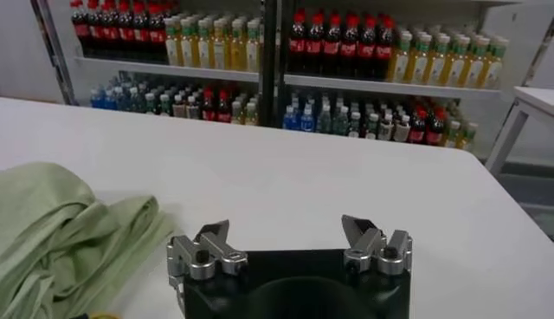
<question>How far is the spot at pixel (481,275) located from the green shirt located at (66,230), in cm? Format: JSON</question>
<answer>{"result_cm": 42.2}</answer>
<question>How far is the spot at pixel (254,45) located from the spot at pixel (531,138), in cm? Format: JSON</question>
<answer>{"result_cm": 191.2}</answer>
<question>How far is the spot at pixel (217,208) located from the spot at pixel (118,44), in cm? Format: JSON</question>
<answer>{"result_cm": 127.0}</answer>
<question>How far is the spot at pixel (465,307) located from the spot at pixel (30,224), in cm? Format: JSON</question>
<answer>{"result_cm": 41.3}</answer>
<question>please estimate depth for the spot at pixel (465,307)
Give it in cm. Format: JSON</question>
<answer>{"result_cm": 27.4}</answer>
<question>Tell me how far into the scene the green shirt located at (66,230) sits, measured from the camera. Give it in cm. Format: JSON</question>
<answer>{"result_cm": 26.3}</answer>
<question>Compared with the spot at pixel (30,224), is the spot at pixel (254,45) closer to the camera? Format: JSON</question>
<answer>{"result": false}</answer>
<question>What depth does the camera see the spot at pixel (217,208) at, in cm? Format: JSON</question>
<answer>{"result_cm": 37.5}</answer>
